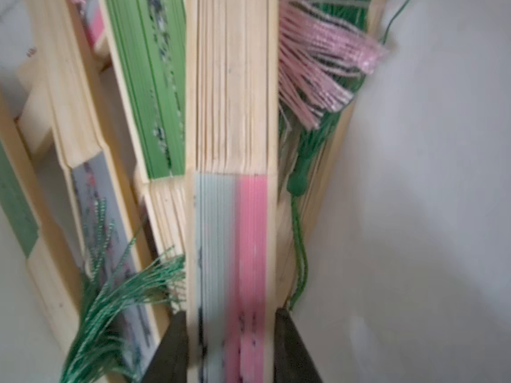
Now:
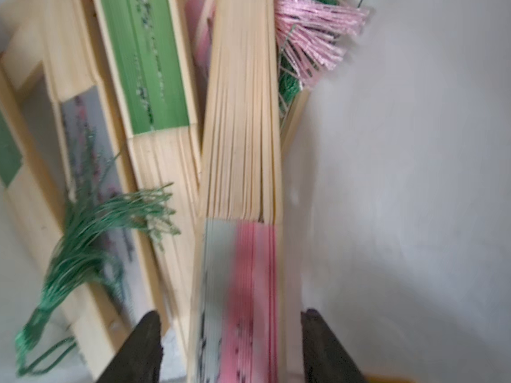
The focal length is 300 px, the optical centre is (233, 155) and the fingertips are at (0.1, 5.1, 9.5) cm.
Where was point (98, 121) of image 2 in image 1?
[107, 189]
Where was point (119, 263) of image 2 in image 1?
[137, 348]
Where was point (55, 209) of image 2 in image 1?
[70, 286]
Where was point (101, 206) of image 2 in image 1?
[116, 283]
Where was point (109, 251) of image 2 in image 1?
[126, 335]
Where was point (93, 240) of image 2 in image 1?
[110, 322]
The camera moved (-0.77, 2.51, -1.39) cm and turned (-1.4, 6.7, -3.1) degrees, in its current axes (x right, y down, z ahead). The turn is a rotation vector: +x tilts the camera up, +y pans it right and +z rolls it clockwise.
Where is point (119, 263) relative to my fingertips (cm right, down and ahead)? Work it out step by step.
Match in image 1: (137, 348)
Lens distortion: small
Without the rotation = (137, 348) rotated by (1.4, -6.7, 3.1) degrees = (88, 340)
Disparity in y = 340 - 263 = 77 px
Pixels from centre = 340 - 155 = 185 px
Depth = (focal length * move down - pixels from centre * move ahead) / disparity = (300 * 2.51 - 185 * (-1.39)) / 77 = (753 - (-257.15)) / 77 = 1010.15 / 77 = 13.1 cm
Right of the camera: about -5.0 cm
Down from the camera: about 4.4 cm
Offset = (right, down, depth) - fingertips = (-5.0, 4.4, 13.1) - (0.1, 5.1, 9.5) = (-5.1, -0.7, 3.6) cm
Between the fingers? no
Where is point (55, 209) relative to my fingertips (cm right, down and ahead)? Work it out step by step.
Match in image 1: (70, 286)
Lens distortion: small
Without the rotation = (70, 286) rotated by (1.4, -6.7, 3.1) degrees = (16, 276)
Disparity in y = 276 - 209 = 67 px
Pixels from centre = 276 - 155 = 121 px
Depth = (focal length * move down - pixels from centre * move ahead) / disparity = (300 * 2.51 - 121 * (-1.39)) / 67 = (753 - (-168.19)) / 67 = 921.19 / 67 = 13.7 cm
Right of the camera: about -8.1 cm
Down from the camera: about 2.3 cm
Offset = (right, down, depth) - fingertips = (-8.1, 2.3, 13.7) - (0.1, 5.1, 9.5) = (-8.2, -2.8, 4.2) cm
Between the fingers? no
